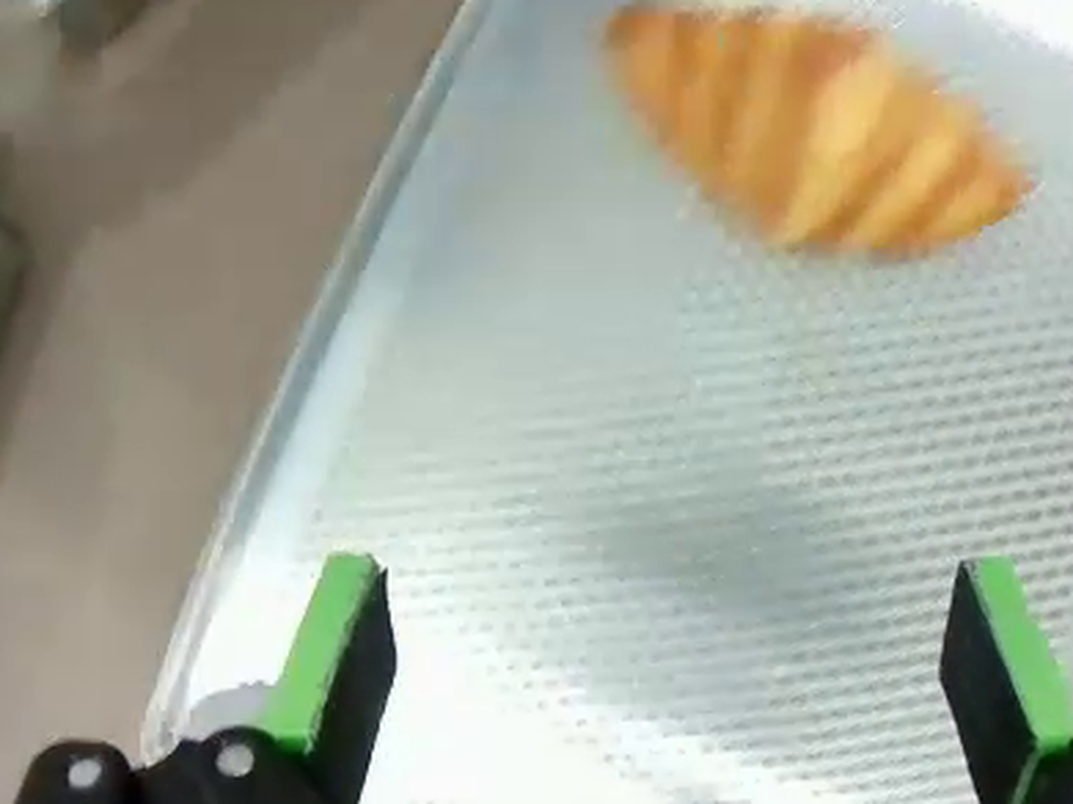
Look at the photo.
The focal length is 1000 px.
[request] Does the bread at pixel (x=799, y=119) measure wider than 6 centimeters across? (yes/no)
[reply] Yes
[request] What distance is there between the tray at pixel (x=669, y=474) and the bread at pixel (x=799, y=119)? Reply in plain English.
[reply] Roughly 12.4 centimeters in a straight line.
[request] Please tell me the depth of the bread at pixel (x=799, y=119) as seen from the camera. Reply in plain English.
[reply] Somewhere near 29.5 centimeters.
[request] the depth at the tray at pixel (x=669, y=474)? Reply in plain English.
[reply] 32.9 centimeters from the camera.
[request] What's the overall length of the bread at pixel (x=799, y=119)? Reply in plain English.
[reply] Maybe 11.9 centimeters.
